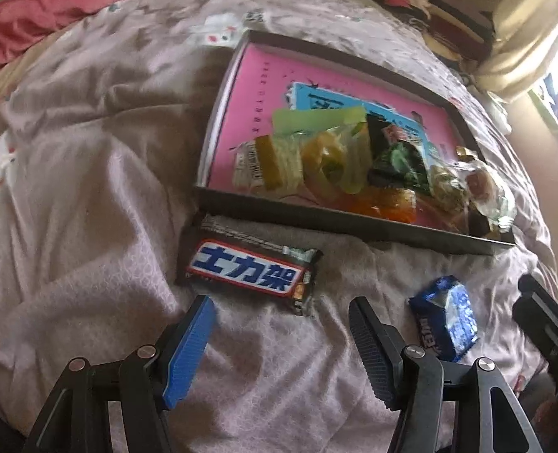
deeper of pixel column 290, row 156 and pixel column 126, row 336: pixel column 290, row 156
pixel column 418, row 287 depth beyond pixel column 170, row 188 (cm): 3.2
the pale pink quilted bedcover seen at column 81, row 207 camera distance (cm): 12.1
